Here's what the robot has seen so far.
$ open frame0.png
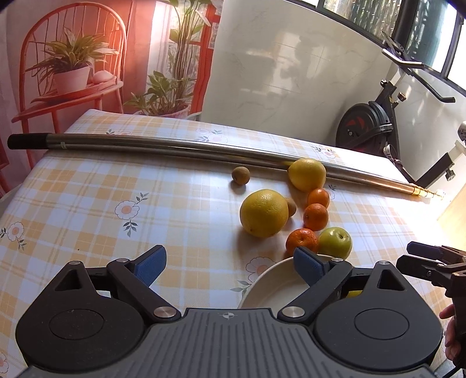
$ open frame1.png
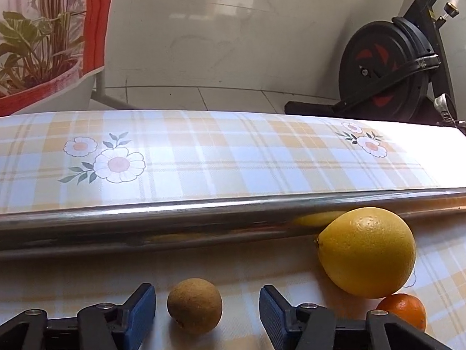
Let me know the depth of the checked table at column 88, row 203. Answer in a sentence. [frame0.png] The camera is separated from the checked table at column 88, row 203 by 9.4 in.
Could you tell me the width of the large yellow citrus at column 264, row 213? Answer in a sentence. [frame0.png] To fit around the large yellow citrus at column 264, row 213, the fingers should spread 2.1 in.
